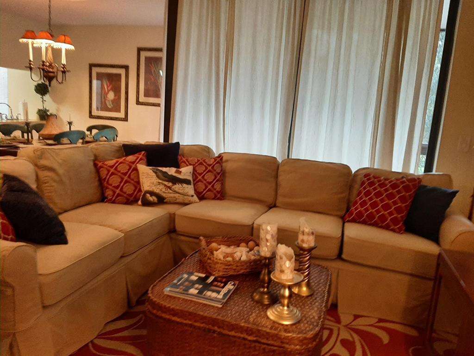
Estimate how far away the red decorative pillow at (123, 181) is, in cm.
288.0
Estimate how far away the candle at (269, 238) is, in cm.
154.2
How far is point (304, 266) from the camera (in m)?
1.602
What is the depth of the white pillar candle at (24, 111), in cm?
526.8
